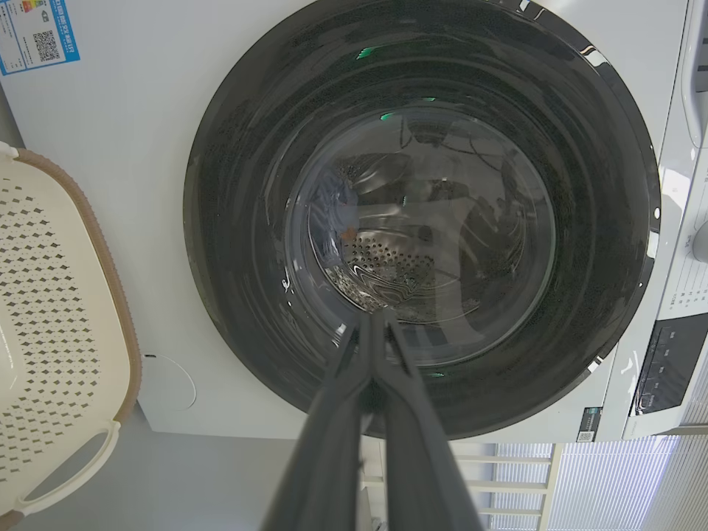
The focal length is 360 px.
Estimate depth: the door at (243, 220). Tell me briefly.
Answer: Somewhere near 35.9 cm.
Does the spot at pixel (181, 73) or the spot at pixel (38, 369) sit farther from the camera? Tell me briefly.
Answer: the spot at pixel (38, 369)
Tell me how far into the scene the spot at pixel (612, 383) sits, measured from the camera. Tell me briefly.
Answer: Maybe 41.9 cm.
